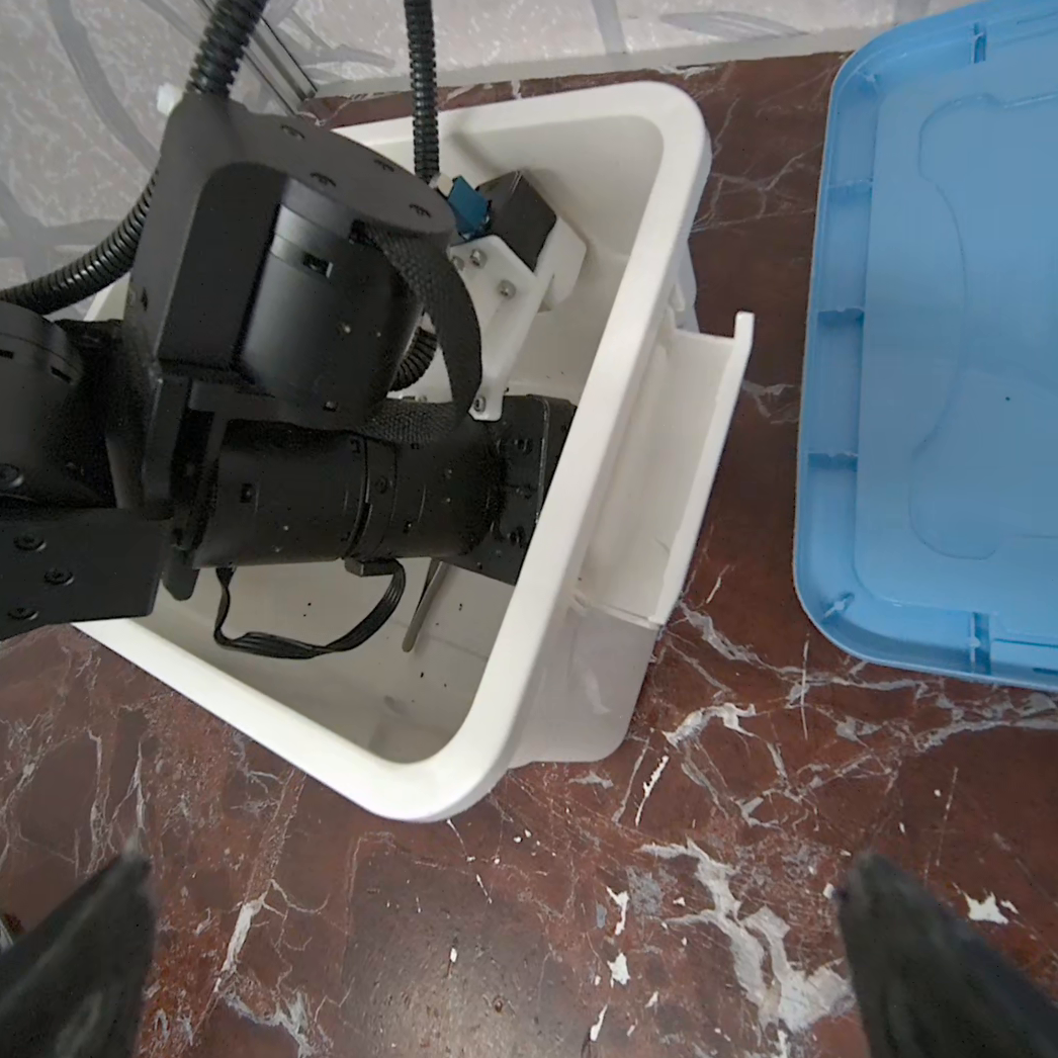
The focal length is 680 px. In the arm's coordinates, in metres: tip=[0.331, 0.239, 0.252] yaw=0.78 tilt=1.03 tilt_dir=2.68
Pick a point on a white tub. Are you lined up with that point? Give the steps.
White tub: pixel (517, 681)
Spot straight below the gripper: (761, 876)
Offset right in the image ≈ -0.027 m
Offset up in the image ≈ 0.044 m
Image right, in the arm's axes = (cos(yaw), sin(yaw)) = (cos(0.78), sin(0.78)) = (0.711, 0.703)
Image up, in the arm's axes = (-sin(yaw), cos(yaw)) = (-0.703, 0.711)
Move = offset right · image right + offset up · image up = -0.027 · (0.711, 0.703) + 0.044 · (-0.703, 0.711) = (-0.050, 0.012) m
Target = tip + move = (0.331, 0.239) + (-0.050, 0.012) = (0.281, 0.251) m
Distance to move = √((-0.050)² + 0.012²) = 0.051 m
Lined up (within 0.02 m)? 0.051 ≥ 0.02, so no
